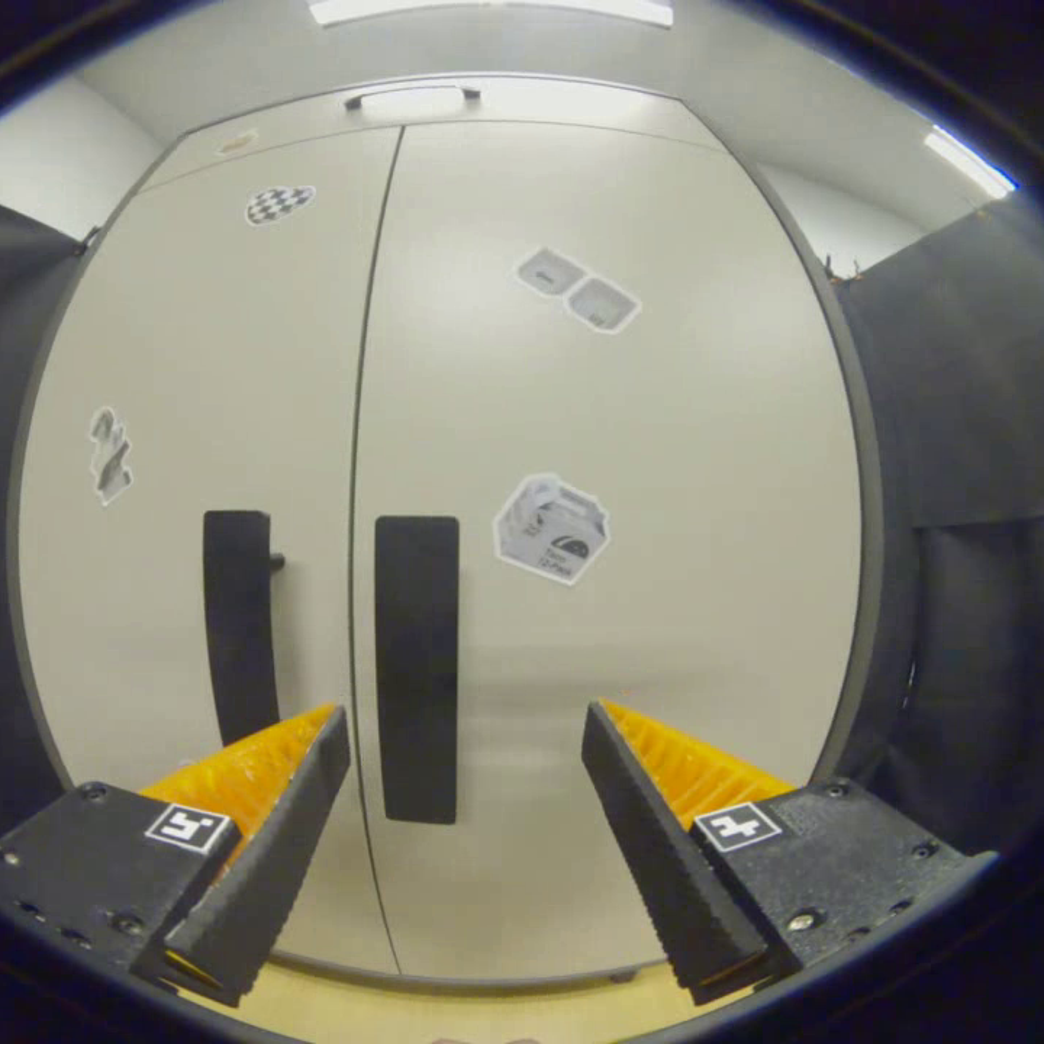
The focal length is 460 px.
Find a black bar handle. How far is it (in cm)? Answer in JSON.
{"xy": [419, 538], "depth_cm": 16.5}
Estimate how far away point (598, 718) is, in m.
0.132
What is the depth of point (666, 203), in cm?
18.1
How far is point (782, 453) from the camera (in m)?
0.178
